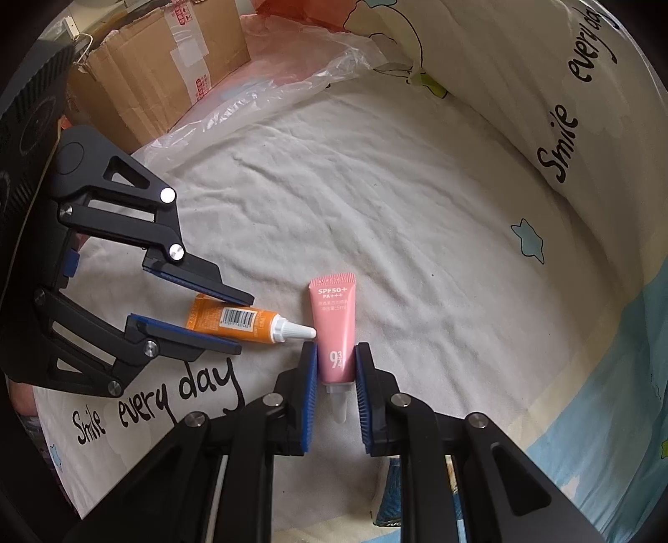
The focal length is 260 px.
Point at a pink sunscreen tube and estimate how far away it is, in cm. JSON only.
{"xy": [332, 293], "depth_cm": 12.8}
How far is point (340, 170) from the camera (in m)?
0.165
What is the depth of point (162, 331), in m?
0.094
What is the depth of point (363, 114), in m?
0.187
